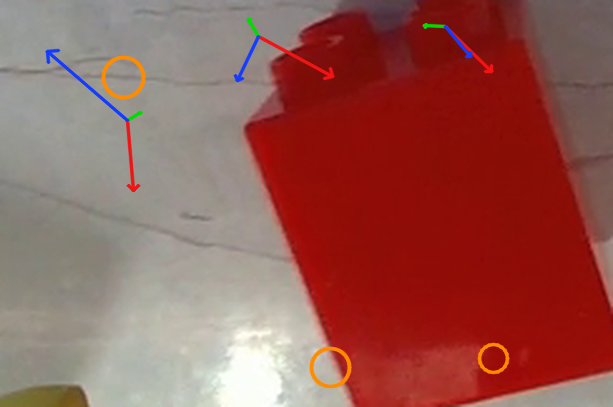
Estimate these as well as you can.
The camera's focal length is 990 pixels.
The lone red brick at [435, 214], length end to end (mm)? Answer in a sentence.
In the real world, the longest dimension of the lone red brick at [435, 214] is about 48 mm.
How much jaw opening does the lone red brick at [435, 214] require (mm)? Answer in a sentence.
The lone red brick at [435, 214] has a width of 33 mm.
